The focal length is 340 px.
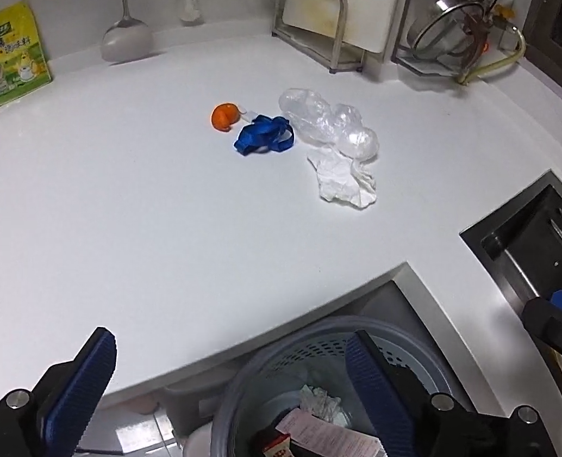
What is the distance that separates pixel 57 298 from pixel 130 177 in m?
0.155

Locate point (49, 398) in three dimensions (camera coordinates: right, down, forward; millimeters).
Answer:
(-55, 42, 59)

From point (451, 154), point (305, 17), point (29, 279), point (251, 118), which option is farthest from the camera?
point (305, 17)

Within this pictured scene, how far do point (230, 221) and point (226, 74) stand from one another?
1.053ft

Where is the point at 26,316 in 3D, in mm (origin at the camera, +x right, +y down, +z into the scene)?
(-215, 75, 216)

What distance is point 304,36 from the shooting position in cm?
60.7

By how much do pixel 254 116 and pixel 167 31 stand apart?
327mm

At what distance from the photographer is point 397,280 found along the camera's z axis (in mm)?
335

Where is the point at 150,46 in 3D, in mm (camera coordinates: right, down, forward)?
(-229, -342, 518)

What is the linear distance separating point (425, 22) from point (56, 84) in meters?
0.659

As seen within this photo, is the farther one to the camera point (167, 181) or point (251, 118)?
point (251, 118)

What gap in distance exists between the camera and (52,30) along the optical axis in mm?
417

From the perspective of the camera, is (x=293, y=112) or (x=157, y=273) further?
(x=293, y=112)

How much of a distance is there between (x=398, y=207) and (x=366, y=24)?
32.4 cm

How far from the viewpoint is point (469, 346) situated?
0.267 meters

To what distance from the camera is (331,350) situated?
0.379 m

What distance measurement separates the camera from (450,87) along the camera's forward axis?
0.653m

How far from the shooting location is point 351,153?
379mm

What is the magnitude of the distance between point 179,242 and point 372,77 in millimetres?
505

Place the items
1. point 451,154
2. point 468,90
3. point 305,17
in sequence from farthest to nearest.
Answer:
point 468,90
point 305,17
point 451,154

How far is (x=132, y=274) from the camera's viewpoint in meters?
0.262

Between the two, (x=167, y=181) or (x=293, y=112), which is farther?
(x=293, y=112)

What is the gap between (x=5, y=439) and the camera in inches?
1.64
